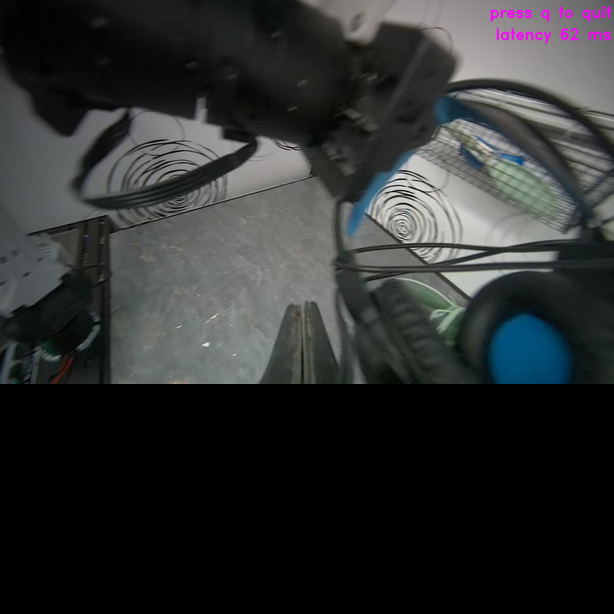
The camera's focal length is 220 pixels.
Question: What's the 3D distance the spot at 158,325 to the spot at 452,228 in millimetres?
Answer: Roughly 725 mm in a straight line.

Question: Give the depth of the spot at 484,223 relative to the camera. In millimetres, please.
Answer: The spot at 484,223 sits about 527 mm away.

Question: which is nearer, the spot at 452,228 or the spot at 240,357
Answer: It looks like the spot at 240,357 is nearer.

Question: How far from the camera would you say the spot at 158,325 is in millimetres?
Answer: 403 mm from the camera.

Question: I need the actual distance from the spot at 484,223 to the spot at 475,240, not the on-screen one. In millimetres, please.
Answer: Roughly 50 mm in a straight line.

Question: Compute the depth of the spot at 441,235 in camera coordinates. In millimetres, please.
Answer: Estimated at 614 mm.

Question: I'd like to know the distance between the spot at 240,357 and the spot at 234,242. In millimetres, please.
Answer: Around 259 mm.

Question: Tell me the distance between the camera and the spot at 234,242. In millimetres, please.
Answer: Estimated at 583 mm.

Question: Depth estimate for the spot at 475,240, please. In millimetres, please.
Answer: Approximately 549 mm.

